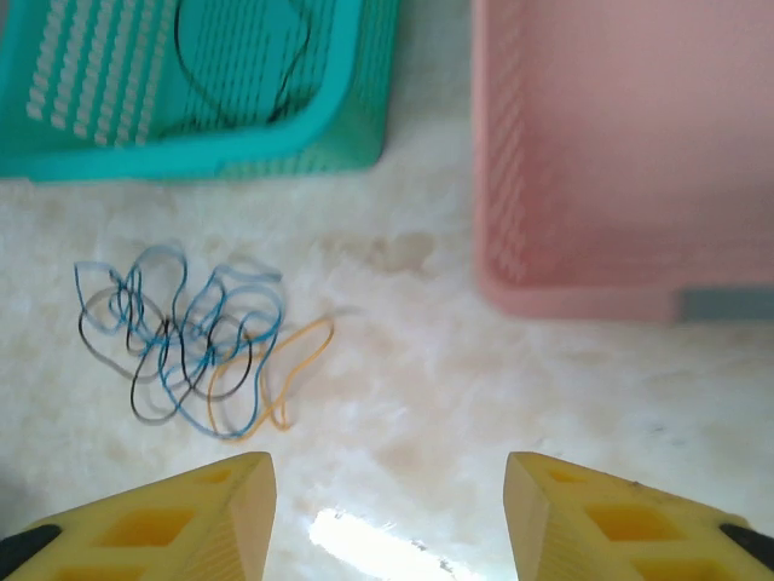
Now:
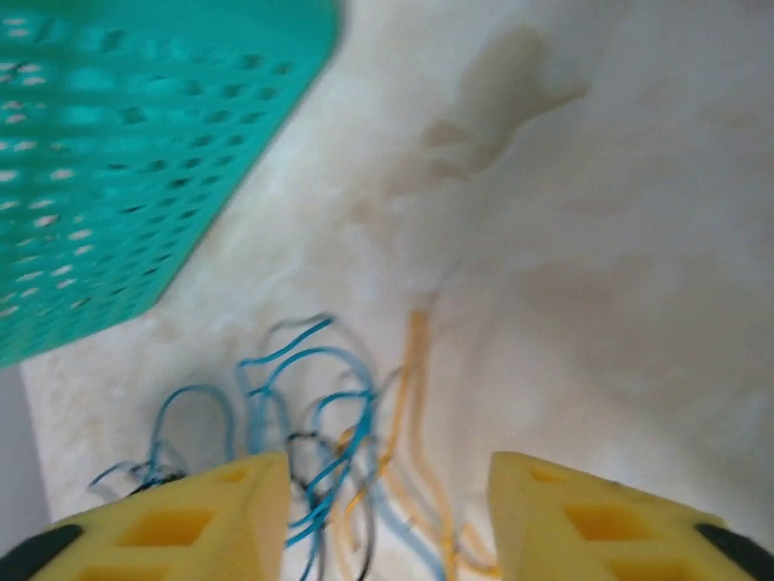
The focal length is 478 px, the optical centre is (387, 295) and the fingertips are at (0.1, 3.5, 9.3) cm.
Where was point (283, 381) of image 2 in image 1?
[232, 286]
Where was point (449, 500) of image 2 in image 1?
[283, 391]
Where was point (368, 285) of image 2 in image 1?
[308, 279]
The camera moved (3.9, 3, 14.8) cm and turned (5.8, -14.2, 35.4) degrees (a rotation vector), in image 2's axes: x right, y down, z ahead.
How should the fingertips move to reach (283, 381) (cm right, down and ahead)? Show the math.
Match in image 1: (232, 286)
Lens distortion: small
With the camera's turn undone = (232, 286) rotated by (-5.8, 14.2, -35.4) degrees = (384, 385)
Disparity in x = 384 - 283 = 101 px
Pixels from centre = 384 - 387 = -3 px
Depth = (focal length · move right - pixels from centre · move ahead) / disparity = (478 · 3.9 - (-3) · 14.8) / 101 = (1864.2 - (-44.4)) / 101 = 1908.6 / 101 = 18.9 cm
Right of the camera = (x - centre x) · depth / focal length = (283 - 387) · 18.9 / 478 = -4.1 cm
Down from the camera = (y - centre y) · depth / focal length = (381 - 295) · 18.9 / 478 = 3.4 cm
Offset = (right, down, depth) - fingertips = (-4.1, 3.4, 18.9) - (0.1, 3.5, 9.3) = (-4.2, -0.1, 9.6) cm
Is that point where the fingertips would close? no
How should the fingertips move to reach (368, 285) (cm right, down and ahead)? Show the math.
Match in image 1: (308, 279)
Lens distortion: small
With the camera's turn undone = (308, 279) rotated by (-5.8, 14.2, -35.4) degrees = (440, 338)
Disparity in x = 440 - 368 = 72 px
Pixels from centre = 440 - 387 = 53 px
Depth = (focal length · move right - pixels from centre · move ahead) / disparity = (478 · 3.9 - 53 · 14.8) / 72 = (1864.2 - 784.4) / 72 = 1079.8 / 72 = 15.0 cm
Right of the camera = (x - centre x) · depth / focal length = (368 - 387) · 15.0 / 478 = -0.6 cm
Down from the camera = (y - centre y) · depth / focal length = (285 - 295) · 15.0 / 478 = -0.3 cm
Offset = (right, down, depth) - fingertips = (-0.6, -0.3, 15.0) - (0.1, 3.5, 9.3) = (-0.7, -3.8, 5.7) cm
Is that point where the fingertips would close? no
